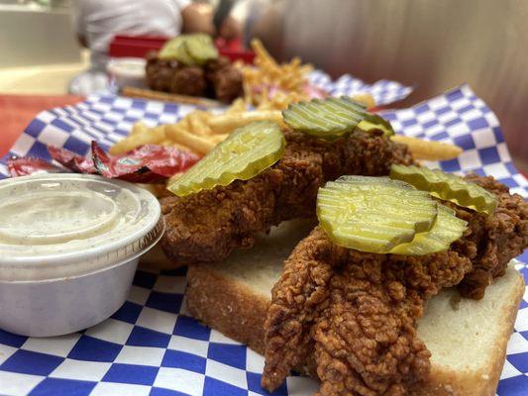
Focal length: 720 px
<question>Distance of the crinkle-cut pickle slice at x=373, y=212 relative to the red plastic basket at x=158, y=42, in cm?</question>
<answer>56.7 centimeters.</answer>
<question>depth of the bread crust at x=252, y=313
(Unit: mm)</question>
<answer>299 millimeters.</answer>
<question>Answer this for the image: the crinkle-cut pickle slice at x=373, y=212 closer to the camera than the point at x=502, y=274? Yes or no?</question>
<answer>Yes.</answer>
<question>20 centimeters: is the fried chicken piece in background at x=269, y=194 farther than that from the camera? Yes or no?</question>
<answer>Yes.</answer>
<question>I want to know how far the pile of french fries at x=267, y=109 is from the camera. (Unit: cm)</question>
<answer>43.3 centimeters.</answer>
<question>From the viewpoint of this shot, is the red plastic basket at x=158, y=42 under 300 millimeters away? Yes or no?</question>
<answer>No.</answer>
